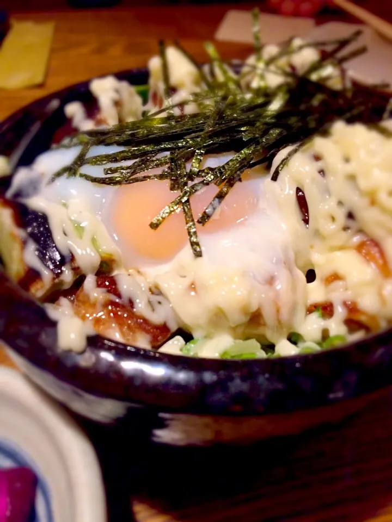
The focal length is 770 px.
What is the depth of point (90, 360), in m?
0.223
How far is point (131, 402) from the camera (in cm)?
22.1
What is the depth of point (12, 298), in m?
0.235
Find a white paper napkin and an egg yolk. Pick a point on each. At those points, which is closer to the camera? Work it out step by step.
White paper napkin: pixel (268, 26), depth ≈ 60.4 cm
Egg yolk: pixel (173, 226), depth ≈ 27.0 cm
Compare the depths: 27.0 < 60.4
Answer: egg yolk
